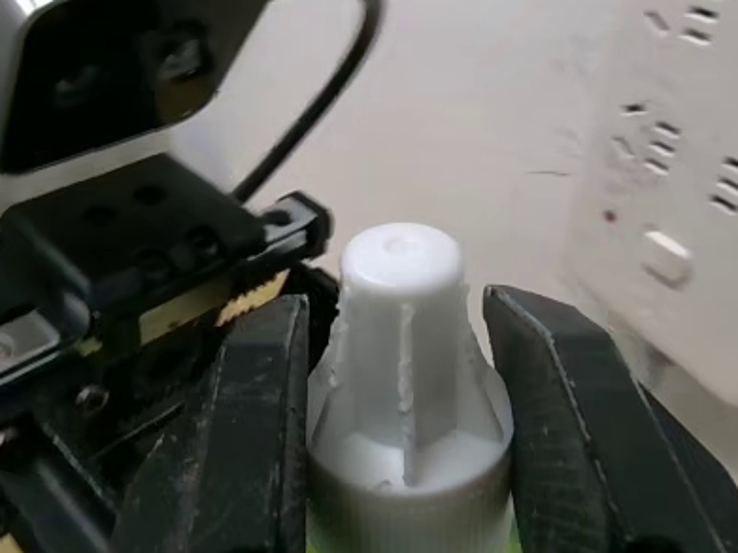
| which nearer the white cap at <402, 391> vs pixel <155, 163> | white cap at <402, 391> |
| straight-line distance the white cap at <402, 391> to pixel <117, 552> (centimetres) | 3.3 |
| pixel <117, 552> camera depth (centimetres) | 6.2 |
| closest between pixel <310, 474> and pixel <689, 501> | pixel <689, 501> |
| pixel <440, 263> observed depth (centimetres) | 7.8 |
| pixel <423, 248> camera range (centimetres) | 7.9 |
